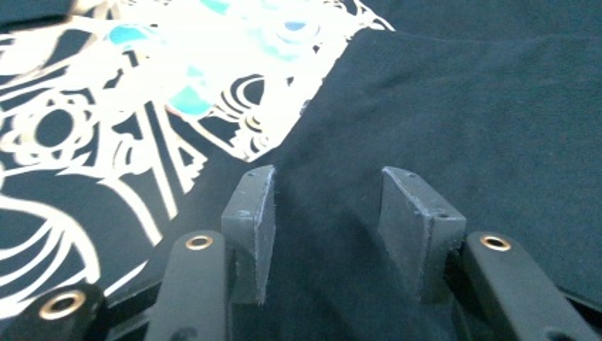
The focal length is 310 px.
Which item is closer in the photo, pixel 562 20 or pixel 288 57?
pixel 288 57

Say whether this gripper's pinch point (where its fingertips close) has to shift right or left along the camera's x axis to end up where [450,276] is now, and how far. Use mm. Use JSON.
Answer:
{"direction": "right", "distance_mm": 25}

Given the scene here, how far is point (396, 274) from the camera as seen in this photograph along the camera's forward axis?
0.113m

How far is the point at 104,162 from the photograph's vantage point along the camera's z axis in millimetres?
127

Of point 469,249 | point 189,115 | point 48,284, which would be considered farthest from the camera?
point 189,115

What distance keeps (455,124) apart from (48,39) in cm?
20.5

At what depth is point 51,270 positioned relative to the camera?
10.9 cm

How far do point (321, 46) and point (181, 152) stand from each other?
0.091 m

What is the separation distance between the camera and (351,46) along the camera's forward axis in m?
0.164

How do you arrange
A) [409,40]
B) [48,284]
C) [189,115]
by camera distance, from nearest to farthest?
1. [48,284]
2. [189,115]
3. [409,40]

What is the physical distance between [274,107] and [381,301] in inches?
3.67

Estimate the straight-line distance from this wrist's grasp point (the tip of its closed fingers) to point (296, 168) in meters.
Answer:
0.023

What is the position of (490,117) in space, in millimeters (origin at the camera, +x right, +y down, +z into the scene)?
(92, -26, 149)

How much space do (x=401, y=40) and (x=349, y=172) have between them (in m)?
0.087

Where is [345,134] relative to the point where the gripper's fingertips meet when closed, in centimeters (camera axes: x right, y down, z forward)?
(1.2, -2.3, 2.8)

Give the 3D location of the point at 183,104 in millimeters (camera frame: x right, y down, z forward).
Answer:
(-54, -30, 142)

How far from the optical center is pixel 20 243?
11.2 centimetres

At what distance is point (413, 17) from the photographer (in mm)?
177

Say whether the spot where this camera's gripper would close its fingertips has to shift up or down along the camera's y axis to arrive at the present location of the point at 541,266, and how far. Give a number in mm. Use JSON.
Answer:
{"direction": "down", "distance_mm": 31}

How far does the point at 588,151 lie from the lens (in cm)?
14.4

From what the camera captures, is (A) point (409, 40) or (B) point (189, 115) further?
(A) point (409, 40)

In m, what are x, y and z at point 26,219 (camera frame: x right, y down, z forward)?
(-0.104, 0.019, 0.116)

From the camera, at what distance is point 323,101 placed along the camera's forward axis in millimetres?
147

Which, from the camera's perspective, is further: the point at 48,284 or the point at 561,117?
the point at 561,117

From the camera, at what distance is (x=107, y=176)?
12.5 centimetres

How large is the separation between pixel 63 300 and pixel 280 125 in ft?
0.333

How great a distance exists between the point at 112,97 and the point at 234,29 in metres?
0.070
